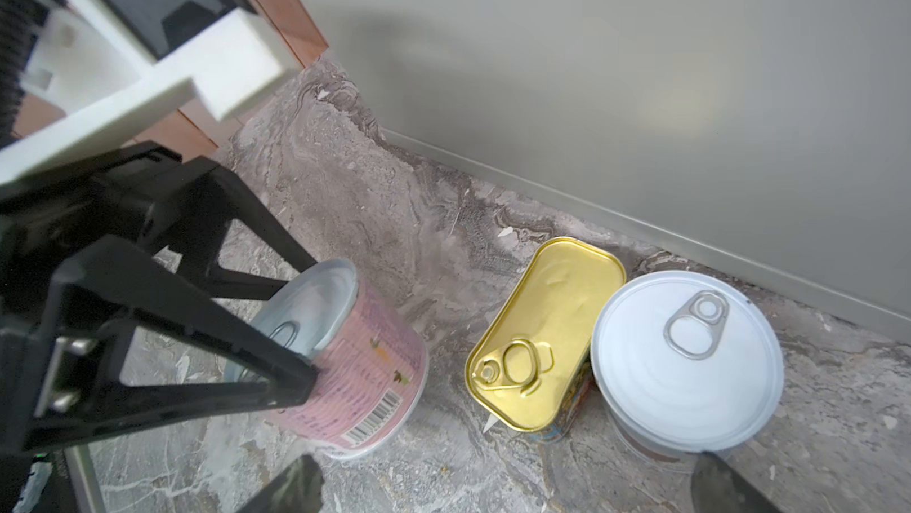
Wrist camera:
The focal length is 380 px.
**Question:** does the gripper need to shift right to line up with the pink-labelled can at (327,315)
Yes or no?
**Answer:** No.

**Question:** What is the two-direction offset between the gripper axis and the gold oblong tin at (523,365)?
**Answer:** 1.3cm right, 4.7cm down.

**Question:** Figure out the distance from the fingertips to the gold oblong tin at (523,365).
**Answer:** 10.2cm.

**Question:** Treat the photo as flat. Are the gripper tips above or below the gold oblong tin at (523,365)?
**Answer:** Below.

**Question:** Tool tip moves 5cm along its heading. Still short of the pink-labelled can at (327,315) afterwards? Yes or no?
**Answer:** Yes.

